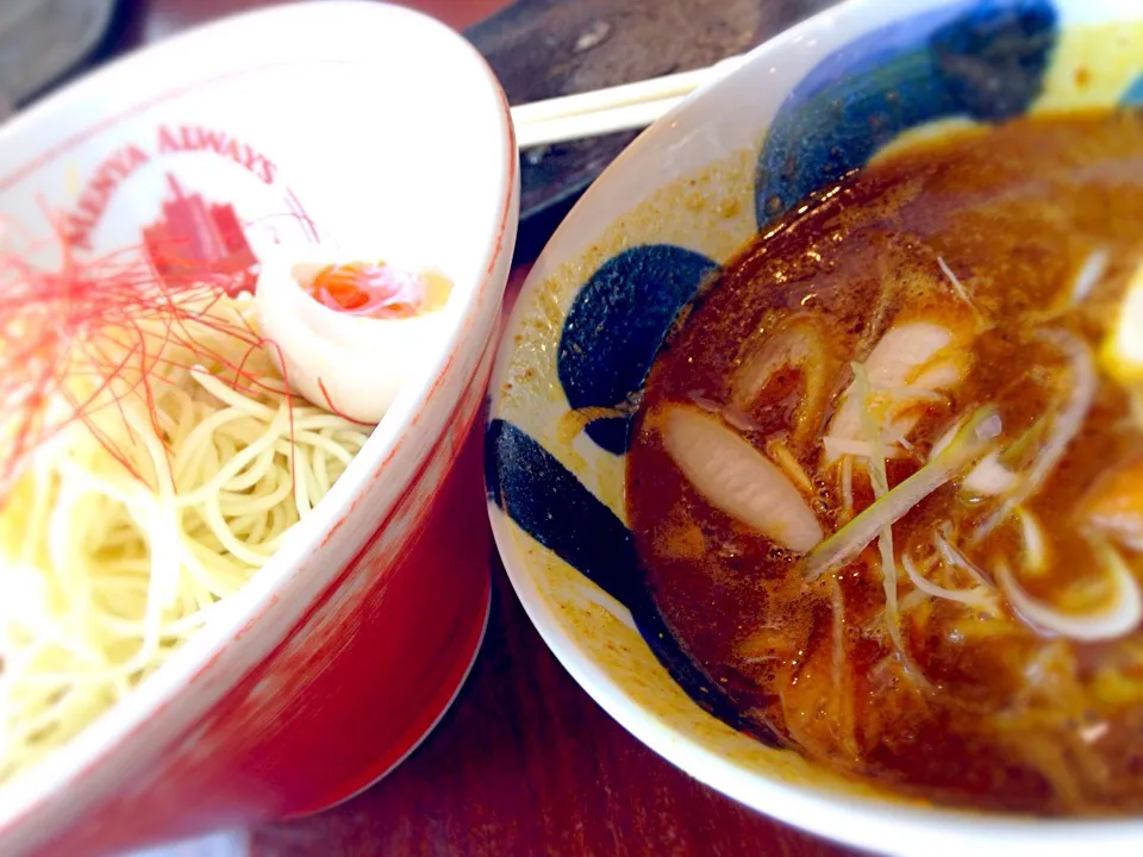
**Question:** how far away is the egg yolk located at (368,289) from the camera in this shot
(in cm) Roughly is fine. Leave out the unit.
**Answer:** 30

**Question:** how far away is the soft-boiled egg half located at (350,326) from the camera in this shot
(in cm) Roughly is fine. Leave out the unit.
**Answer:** 28

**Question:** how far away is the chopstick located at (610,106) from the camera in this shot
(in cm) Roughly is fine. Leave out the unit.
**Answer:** 35

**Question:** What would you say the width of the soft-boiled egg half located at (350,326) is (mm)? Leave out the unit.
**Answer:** 44

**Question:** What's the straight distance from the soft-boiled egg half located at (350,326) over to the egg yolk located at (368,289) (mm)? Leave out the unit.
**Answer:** 20

